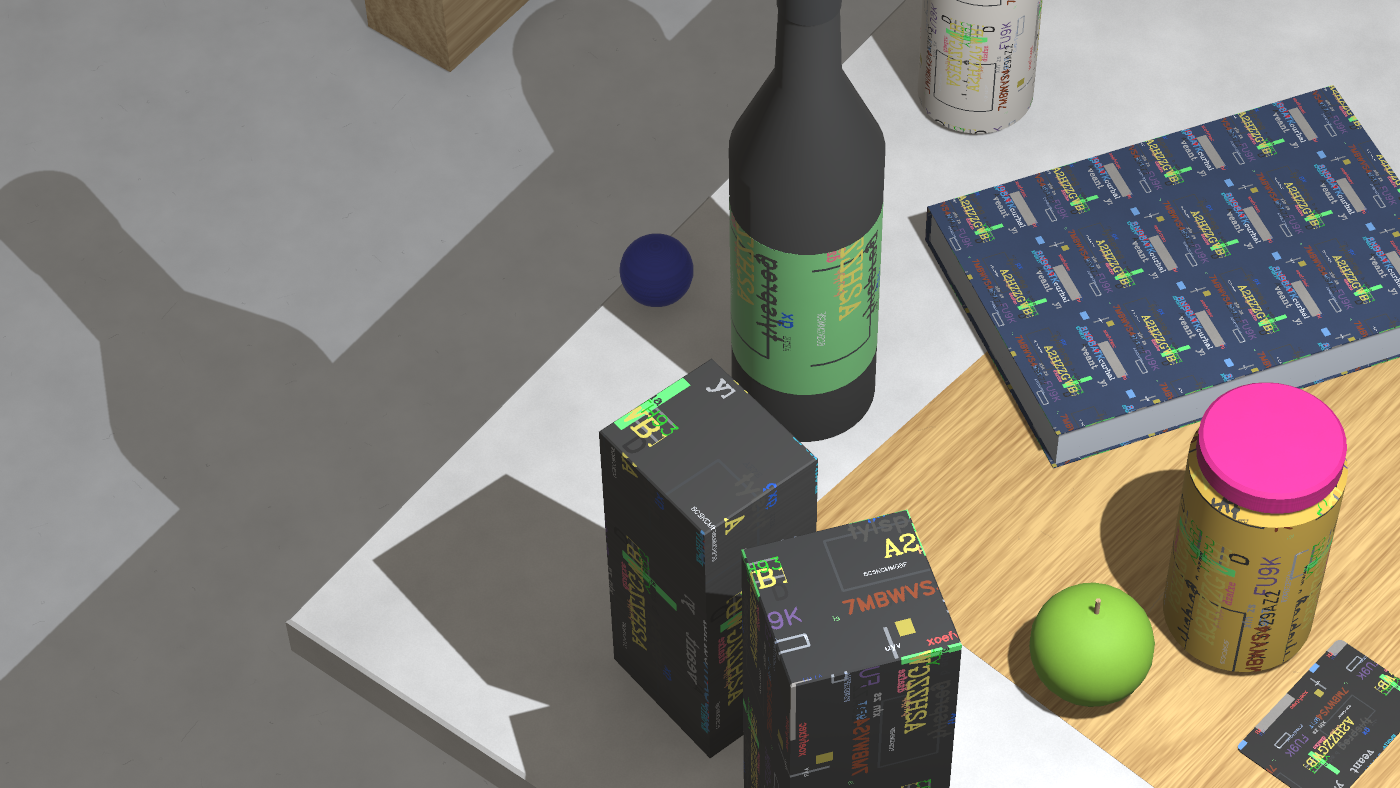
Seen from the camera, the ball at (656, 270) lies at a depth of 5.6ft.
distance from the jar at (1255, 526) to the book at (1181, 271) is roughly 0.8ft
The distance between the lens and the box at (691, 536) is 4.7ft.
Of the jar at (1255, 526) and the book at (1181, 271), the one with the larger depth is the book.
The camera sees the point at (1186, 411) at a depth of 5.5ft.
